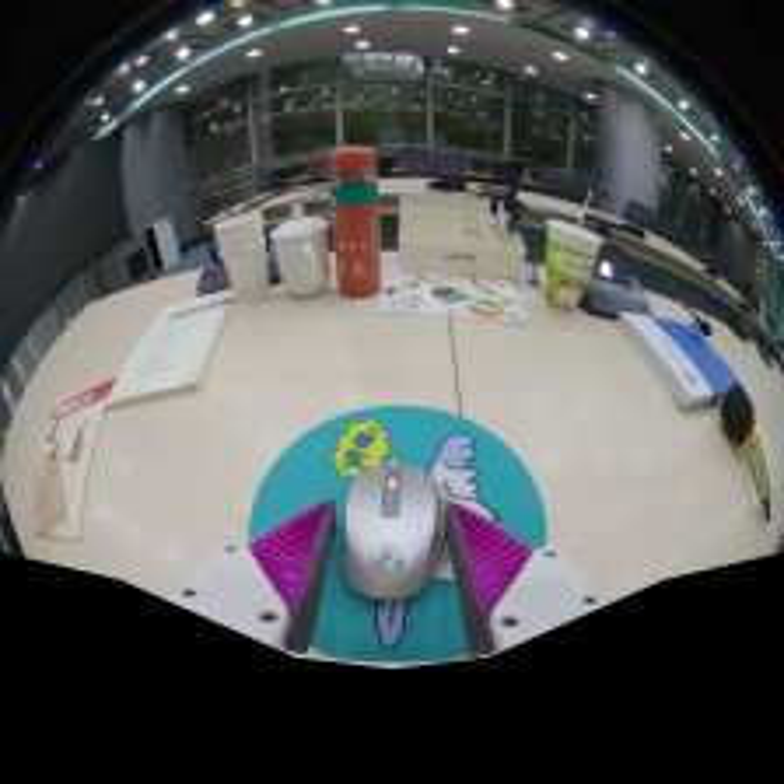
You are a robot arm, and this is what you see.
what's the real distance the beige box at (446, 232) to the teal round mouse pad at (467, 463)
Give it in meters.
About 0.421 meters.
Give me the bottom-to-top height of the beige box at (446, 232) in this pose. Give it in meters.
About 0.117 meters.
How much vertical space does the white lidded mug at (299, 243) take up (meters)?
About 0.115 meters.
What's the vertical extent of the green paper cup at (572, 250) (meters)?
About 0.132 meters.
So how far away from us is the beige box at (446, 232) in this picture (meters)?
About 0.485 meters.
